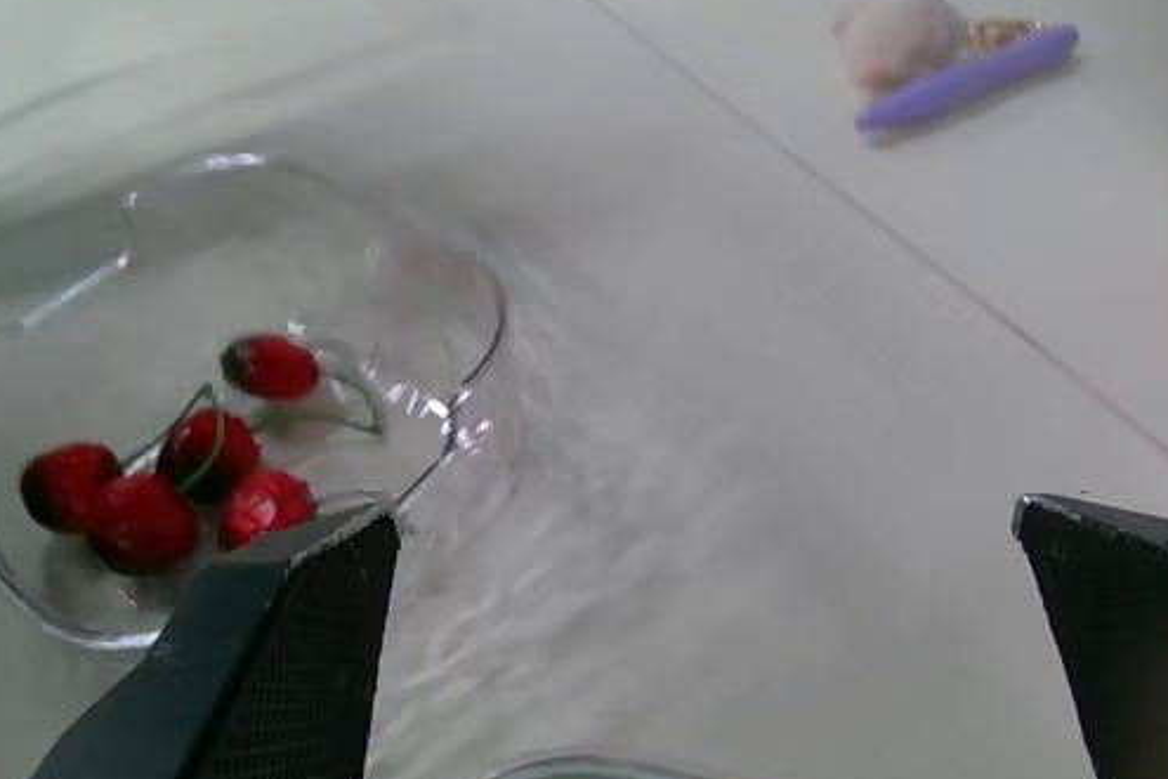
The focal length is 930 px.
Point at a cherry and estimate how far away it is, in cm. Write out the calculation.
Position in the image: (64, 478)
Opposite edges: (38, 520), (92, 443)
Size in pixels = √((92 − 38)² + (520 − 443)²) = 94 px
Actual size ≈ 2.9 cm
Depth = focal length × actual size ÷ size in pixels = 930 × 2.9 ÷ 94 = 28.7 cm
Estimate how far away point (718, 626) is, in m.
0.274
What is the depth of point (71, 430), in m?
0.333
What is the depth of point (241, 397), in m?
0.337
